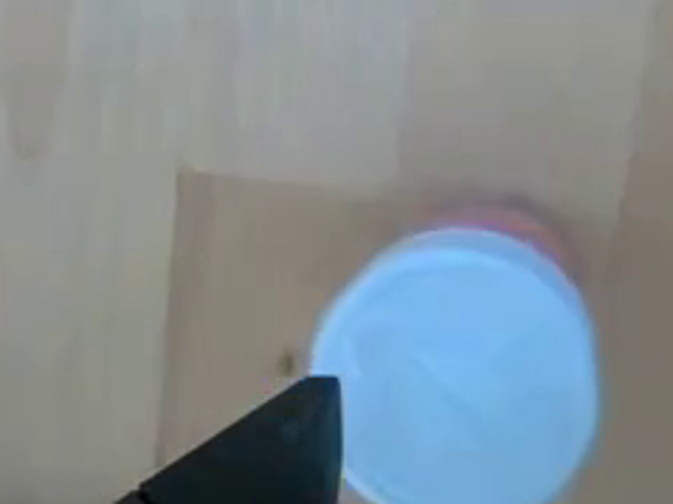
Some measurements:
The surface at (671, 32) and the surface at (347, 35): distance?
=> Approximately 2.7 in.
Guess how far the surface at (347, 35) is from the lens.
=> I'd estimate 7.6 in.
Is the surface at (384, 339) farther from the camera than the surface at (63, 471)? Yes or no?
=> no
Tell me how far into the scene the surface at (412, 187) sits, measured from the camera.
=> 7.8 in.
How far away from the viewer does the surface at (671, 32) sit?
=> 7.2 in, roughly.
camera to the surface at (128, 446) distance pls
=> Approximately 8.7 in.
Tell me the distance between the camera and the surface at (618, 105).
=> I'd say 7.3 in.
Straight-line distance, the surface at (618, 105) to the surface at (63, 471)?
=> Best guess: 6.0 in.
